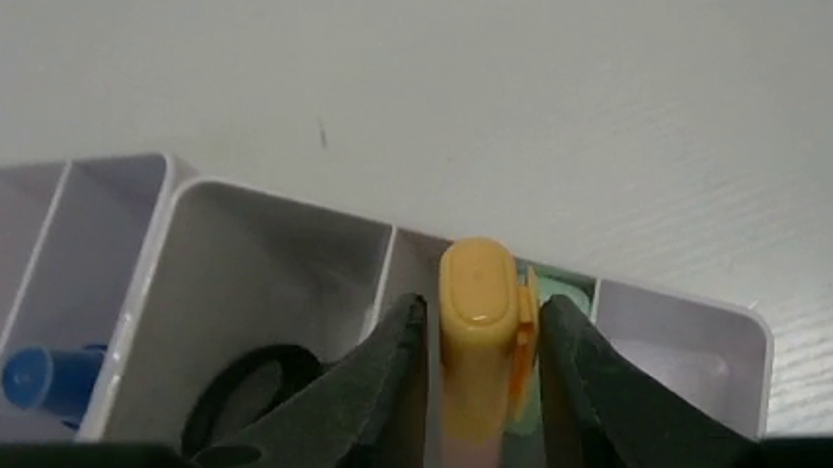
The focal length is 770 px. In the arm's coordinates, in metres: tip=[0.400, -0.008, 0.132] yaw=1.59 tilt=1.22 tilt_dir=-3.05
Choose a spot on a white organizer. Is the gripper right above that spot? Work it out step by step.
White organizer: pixel (184, 272)
Spot straight below the gripper: (485, 314)
Error right in the picture ≈ -0.076 m
Error up in the picture ≈ 0.016 m
Picture right, in the arm's axes = (cos(yaw), sin(yaw)) = (cos(1.59), sin(1.59)) = (-0.019, 1.000)
Picture up, in the arm's axes = (-sin(yaw), cos(yaw)) = (-1.000, -0.019)
Move = error right · picture right + error up · picture up = -0.076 · (-0.019, 1.000) + 0.016 · (-1.000, -0.019) = (-0.015, -0.076) m
New position = tip + move = (0.400, -0.008) + (-0.015, -0.076) = (0.385, -0.084) m
Distance to move = √((-0.015)² + (-0.076)²) = 0.077 m
Lined up (within 0.02 m)? 0.077 ≥ 0.02, so no
